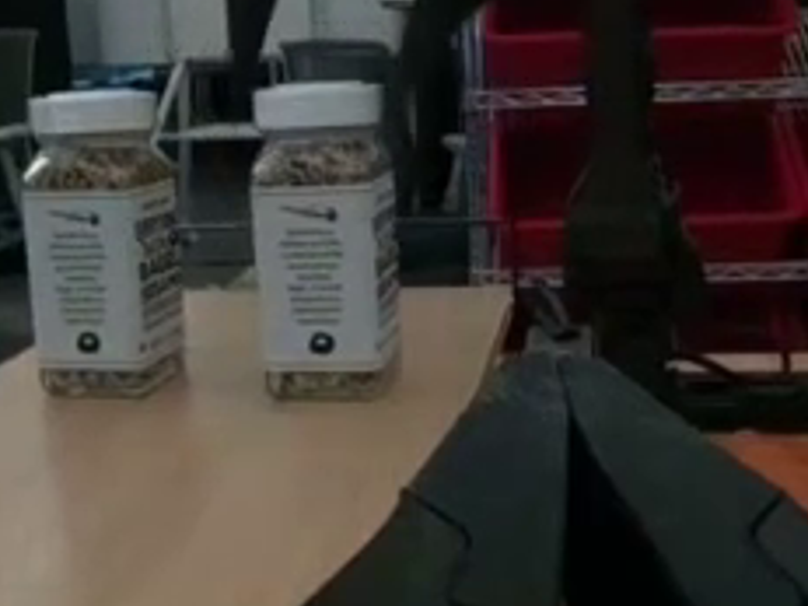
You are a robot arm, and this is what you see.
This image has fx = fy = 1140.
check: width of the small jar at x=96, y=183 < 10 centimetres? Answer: Yes.
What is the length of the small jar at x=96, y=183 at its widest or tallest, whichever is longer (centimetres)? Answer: Approx. 10.6 centimetres.
